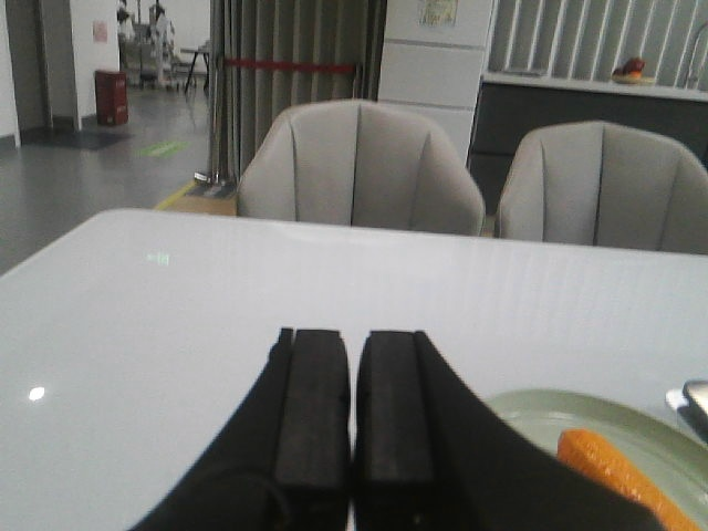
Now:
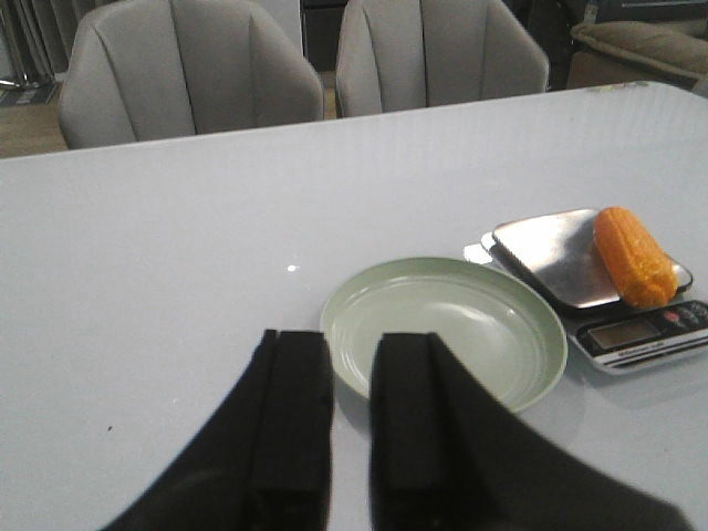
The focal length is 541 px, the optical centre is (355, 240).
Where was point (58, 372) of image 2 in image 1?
[164, 408]
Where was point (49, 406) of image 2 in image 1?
[144, 440]
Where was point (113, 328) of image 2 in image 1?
[229, 379]
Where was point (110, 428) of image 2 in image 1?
hidden
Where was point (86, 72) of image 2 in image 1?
[272, 156]
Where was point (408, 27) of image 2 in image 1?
[586, 168]
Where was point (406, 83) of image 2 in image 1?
[574, 223]
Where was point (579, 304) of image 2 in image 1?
out of view
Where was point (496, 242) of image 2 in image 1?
[688, 403]
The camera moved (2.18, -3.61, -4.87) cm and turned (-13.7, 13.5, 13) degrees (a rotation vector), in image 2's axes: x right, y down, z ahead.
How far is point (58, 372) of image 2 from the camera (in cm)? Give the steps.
Match in image 1: (164, 408)
Lens distortion: small
Without the rotation = (164, 408) rotated by (13.7, -13.5, -13) degrees = (54, 340)
Disparity in y = 340 - 372 = -32 px
Pixels from centre = 340 - 240 = 100 px
Depth = (focal length * move down - pixels from centre * move ahead) / disparity = (541 * (-3.61) - 100 * (-4.87)) / (-32) = (-1953.01 - (-487)) / (-32) = -1466.01 / (-32) = 45.8 cm
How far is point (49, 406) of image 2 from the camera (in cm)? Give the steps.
Match in image 1: (144, 440)
Lens distortion: small
Without the rotation = (144, 440) rotated by (13.7, -13.5, -13) degrees = (43, 375)
Disparity in y = 375 - 406 = -31 px
Pixels from centre = 375 - 240 = 135 px
Depth = (focal length * move down - pixels from centre * move ahead) / disparity = (541 * (-3.61) - 135 * (-4.87)) / (-31) = (-1953.01 - (-657.45)) / (-31) = -1295.56 / (-31) = 41.8 cm
